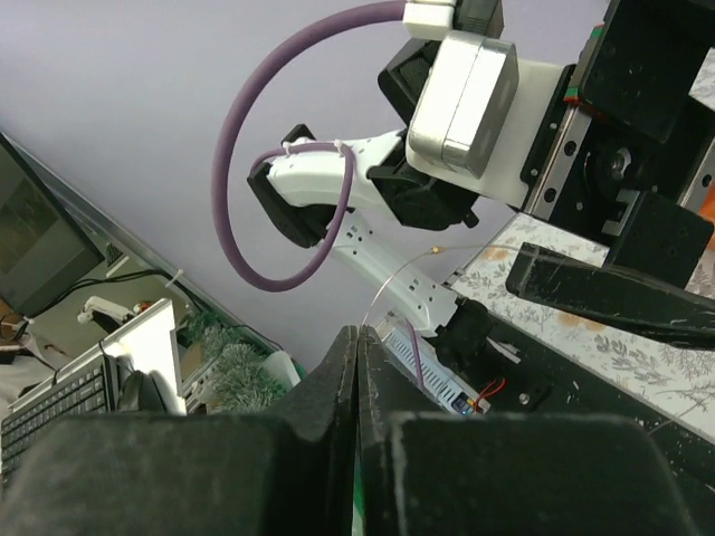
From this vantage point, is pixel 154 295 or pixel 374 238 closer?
pixel 374 238

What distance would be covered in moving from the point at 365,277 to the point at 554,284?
0.397 meters

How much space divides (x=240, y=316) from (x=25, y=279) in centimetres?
33.4

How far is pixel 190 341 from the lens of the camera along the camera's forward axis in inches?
28.76

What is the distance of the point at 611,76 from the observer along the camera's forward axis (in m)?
0.167

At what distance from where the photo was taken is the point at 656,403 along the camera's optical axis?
0.490 meters

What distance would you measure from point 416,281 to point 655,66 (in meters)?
0.408

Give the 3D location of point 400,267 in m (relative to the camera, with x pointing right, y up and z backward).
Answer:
(0.049, 0.007, -0.556)

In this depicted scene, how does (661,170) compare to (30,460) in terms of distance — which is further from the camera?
(661,170)

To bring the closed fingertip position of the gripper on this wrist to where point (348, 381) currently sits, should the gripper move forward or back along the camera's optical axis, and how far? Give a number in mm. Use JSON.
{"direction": "back", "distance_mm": 55}

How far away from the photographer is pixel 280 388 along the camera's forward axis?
8.6 cm

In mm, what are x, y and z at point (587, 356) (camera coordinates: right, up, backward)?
(303, -113, -584)

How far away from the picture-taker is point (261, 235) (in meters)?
0.789

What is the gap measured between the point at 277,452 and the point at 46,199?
0.599m

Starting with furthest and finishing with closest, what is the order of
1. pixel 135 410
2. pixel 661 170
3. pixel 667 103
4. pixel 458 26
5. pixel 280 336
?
pixel 280 336, pixel 135 410, pixel 661 170, pixel 667 103, pixel 458 26

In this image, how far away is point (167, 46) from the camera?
2.152 ft

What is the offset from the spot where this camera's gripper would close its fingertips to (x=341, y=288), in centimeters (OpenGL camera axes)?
(-4.0, -1.3, -73.3)

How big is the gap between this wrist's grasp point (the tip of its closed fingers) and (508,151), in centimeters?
10.5

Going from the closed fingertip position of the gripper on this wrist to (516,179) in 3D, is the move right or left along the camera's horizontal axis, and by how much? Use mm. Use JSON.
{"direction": "right", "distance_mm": 69}

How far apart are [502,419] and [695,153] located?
0.764 feet

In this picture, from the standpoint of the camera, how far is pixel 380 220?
86.8 cm

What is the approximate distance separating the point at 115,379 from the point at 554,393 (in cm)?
56.6

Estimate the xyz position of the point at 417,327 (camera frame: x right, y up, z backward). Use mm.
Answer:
(74, -74, -589)

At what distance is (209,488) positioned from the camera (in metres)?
0.033

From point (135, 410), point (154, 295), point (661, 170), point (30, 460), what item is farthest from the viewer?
point (154, 295)

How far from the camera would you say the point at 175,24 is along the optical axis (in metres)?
0.652

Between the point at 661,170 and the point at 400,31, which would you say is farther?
the point at 400,31
